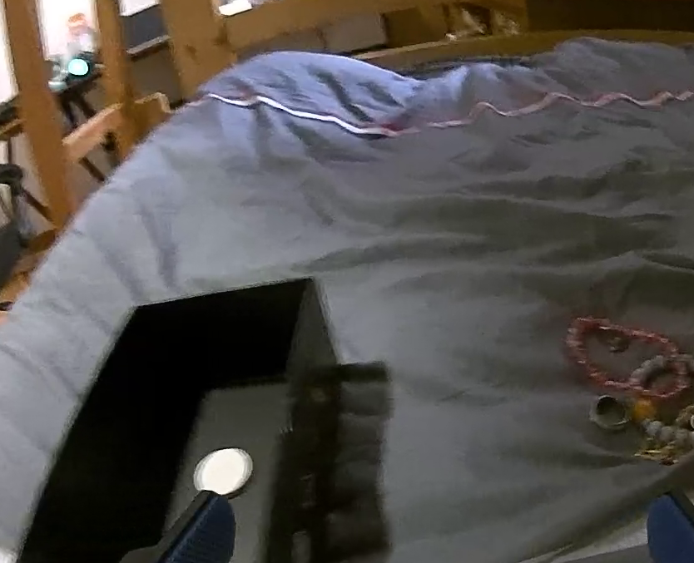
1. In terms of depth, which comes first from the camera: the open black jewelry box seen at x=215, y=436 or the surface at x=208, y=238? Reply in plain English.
Of the open black jewelry box seen at x=215, y=436 and the surface at x=208, y=238, the camera is closer to the open black jewelry box seen at x=215, y=436.
